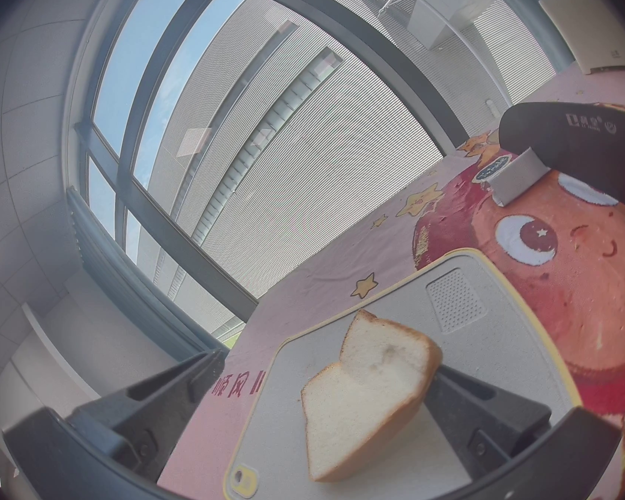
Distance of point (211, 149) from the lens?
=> 817 millimeters from the camera.
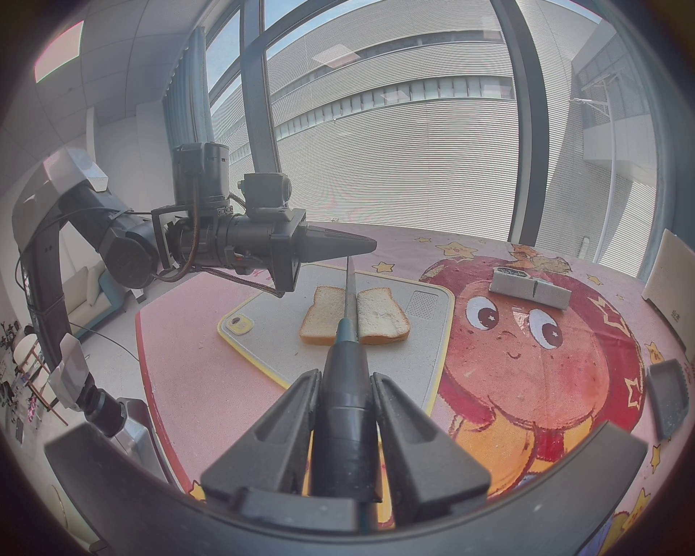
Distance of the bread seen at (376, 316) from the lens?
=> 186 millimeters from the camera.
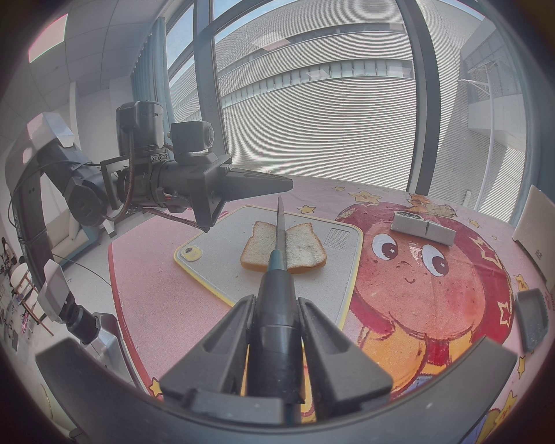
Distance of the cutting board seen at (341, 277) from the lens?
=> 155 millimeters from the camera.
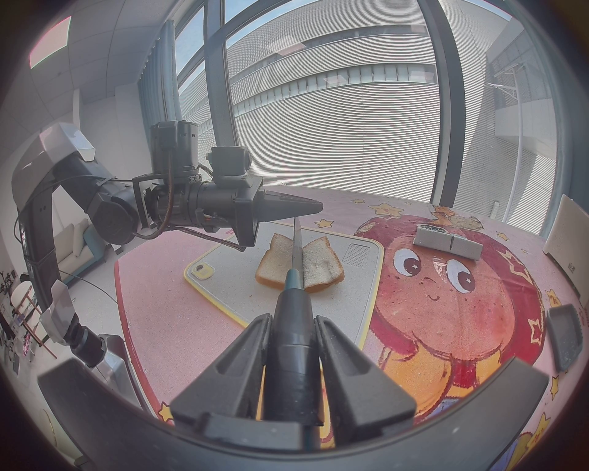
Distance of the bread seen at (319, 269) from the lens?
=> 179 millimeters from the camera.
